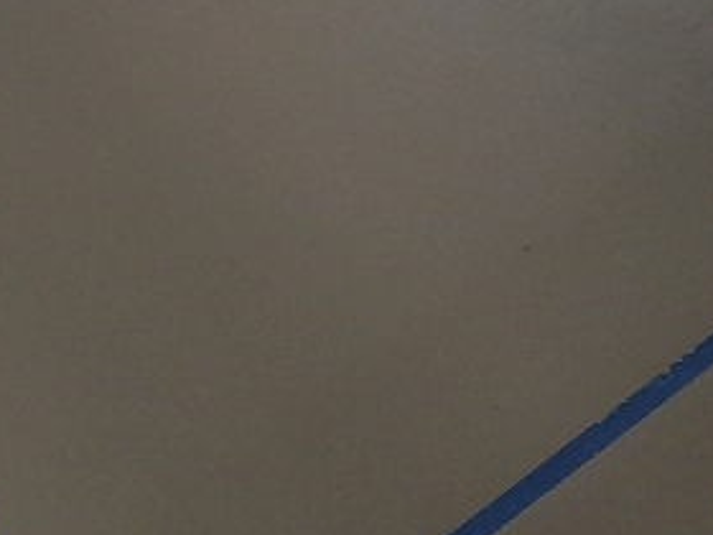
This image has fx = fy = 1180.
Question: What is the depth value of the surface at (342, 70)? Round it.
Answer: ~22 inches

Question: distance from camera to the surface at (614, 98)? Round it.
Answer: ~21 inches

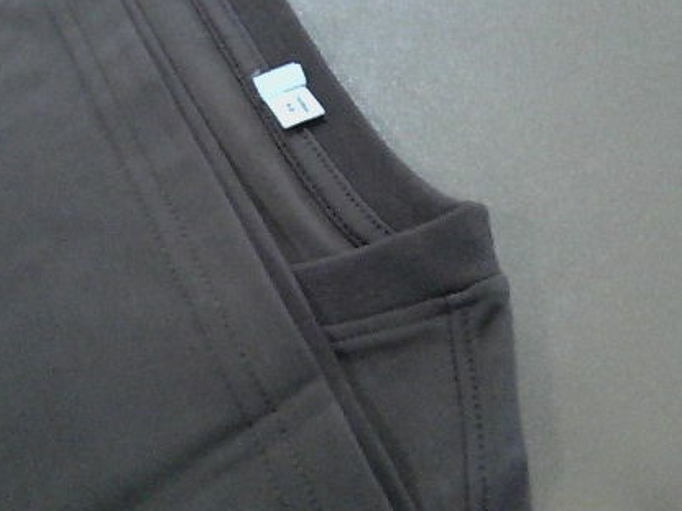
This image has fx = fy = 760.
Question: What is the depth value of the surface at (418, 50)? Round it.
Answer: ~8 inches

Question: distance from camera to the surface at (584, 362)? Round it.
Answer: ~7 inches

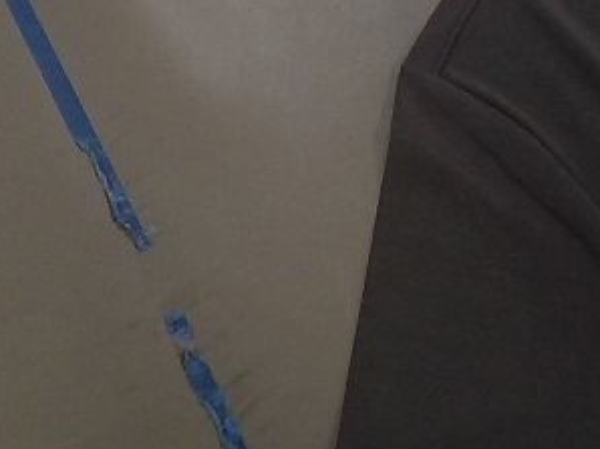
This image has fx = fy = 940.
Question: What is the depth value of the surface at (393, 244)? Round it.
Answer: ~16 inches

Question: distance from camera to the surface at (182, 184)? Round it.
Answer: ~16 inches

